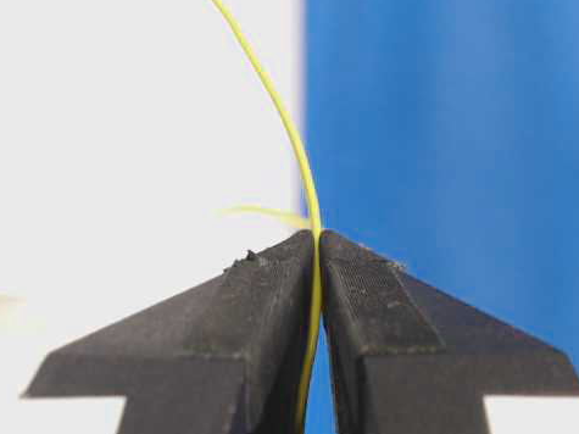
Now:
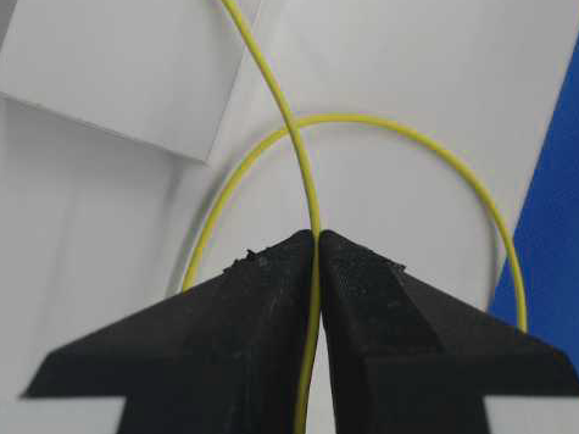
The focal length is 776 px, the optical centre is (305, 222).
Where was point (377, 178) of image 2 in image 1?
[155, 268]
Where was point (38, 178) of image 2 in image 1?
out of view
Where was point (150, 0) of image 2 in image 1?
out of view
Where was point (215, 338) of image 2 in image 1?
on the gripper
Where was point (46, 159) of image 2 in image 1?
out of view
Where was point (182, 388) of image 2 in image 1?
on the gripper
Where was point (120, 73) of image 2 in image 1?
out of view
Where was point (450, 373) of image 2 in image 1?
on the gripper
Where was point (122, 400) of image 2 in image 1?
on the gripper
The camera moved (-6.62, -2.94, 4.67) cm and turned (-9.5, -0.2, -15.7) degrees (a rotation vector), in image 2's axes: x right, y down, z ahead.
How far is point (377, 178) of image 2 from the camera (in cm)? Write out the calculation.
Match in image 1: (155, 268)
Lens distortion: small
With the camera's turn undone = (155, 268) rotated by (9.5, 0.2, 15.7) degrees = (167, 98)
Parallax in x = 167 - 377 = -210 px
Pixels from centre = 167 - 305 = -138 px
Depth = (focal length * move right - pixels from centre * move ahead) / parallax = (776 * (-6.62) - (-138) * 4.67) / (-210) = (-5137.12 - (-644.46)) / (-210) = -4492.66 / (-210) = 21.4 cm
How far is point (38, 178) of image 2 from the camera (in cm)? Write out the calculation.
Match in image 1: out of view, so can't triangulate
Depth ~ 19.8 cm
